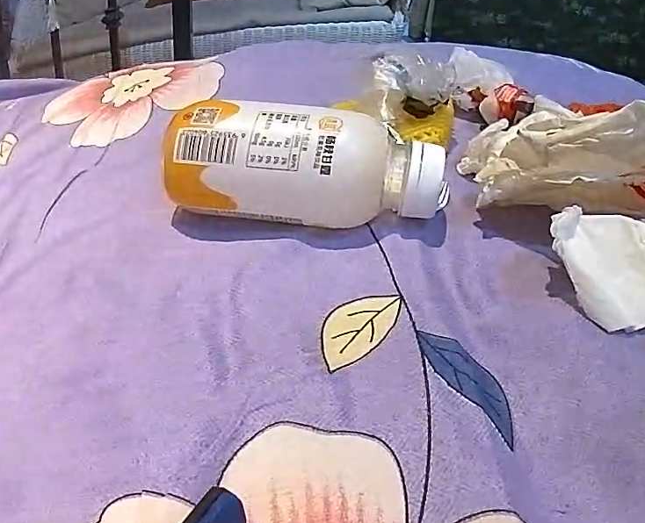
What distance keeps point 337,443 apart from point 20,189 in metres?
0.293

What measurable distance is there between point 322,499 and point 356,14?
1.367 metres

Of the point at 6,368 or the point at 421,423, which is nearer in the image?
the point at 421,423

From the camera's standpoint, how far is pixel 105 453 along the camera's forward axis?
0.567 ft

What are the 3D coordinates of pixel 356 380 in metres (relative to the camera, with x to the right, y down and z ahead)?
(0.012, 0.044, 0.198)

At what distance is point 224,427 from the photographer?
7.17 inches

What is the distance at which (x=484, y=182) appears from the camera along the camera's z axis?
26.4 centimetres

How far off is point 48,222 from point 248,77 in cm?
20.3

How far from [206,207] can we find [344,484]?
15.9 cm

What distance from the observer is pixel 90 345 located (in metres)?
0.217

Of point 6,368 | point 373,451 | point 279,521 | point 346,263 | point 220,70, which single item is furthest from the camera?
point 220,70

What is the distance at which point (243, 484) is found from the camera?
0.162 meters

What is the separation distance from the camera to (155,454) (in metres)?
0.172

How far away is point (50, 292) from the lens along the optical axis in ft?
0.810

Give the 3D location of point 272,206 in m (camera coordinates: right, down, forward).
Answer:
(-0.025, -0.027, 0.263)

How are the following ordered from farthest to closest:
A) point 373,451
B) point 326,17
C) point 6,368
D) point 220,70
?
1. point 326,17
2. point 220,70
3. point 6,368
4. point 373,451

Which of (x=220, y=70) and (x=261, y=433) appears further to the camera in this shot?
(x=220, y=70)

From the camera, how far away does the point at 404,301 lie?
0.773 ft

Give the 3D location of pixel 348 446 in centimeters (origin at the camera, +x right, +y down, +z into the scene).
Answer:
(0.7, 6.2, 17.4)

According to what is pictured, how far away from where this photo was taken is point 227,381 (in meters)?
0.200

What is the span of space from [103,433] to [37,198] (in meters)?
0.203

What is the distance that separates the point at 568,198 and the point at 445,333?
0.334ft
